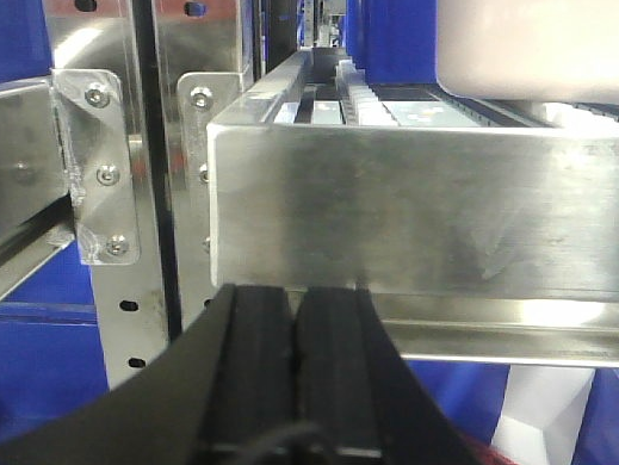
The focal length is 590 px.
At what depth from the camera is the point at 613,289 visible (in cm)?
22.7

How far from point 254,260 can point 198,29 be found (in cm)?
14.9

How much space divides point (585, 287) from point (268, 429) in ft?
0.609

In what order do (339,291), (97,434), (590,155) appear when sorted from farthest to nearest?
1. (590,155)
2. (339,291)
3. (97,434)

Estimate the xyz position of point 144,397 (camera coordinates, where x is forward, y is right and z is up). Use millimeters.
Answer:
(73, -20, -20)

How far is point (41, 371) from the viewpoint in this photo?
2.887 ft

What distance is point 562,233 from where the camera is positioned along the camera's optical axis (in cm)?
21.6

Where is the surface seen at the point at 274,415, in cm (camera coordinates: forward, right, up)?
(7.7, -0.4, -2.3)

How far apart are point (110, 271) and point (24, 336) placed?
1.892 ft

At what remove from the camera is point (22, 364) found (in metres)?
0.877

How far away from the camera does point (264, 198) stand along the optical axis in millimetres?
210

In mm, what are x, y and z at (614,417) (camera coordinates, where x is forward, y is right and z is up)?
(800, 393, -239)

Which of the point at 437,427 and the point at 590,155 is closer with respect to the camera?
the point at 437,427

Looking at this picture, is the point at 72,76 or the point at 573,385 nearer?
the point at 72,76

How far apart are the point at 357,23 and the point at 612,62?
1.008ft

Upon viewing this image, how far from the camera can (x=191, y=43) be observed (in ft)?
0.998

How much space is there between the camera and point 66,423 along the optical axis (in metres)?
0.064

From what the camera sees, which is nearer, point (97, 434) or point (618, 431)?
point (97, 434)

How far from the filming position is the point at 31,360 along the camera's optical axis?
0.872m

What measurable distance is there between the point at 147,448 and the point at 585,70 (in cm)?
49.2

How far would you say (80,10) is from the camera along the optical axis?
0.985 ft

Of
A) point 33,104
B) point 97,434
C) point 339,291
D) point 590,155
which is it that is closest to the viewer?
point 97,434

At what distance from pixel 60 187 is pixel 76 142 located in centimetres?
2.8
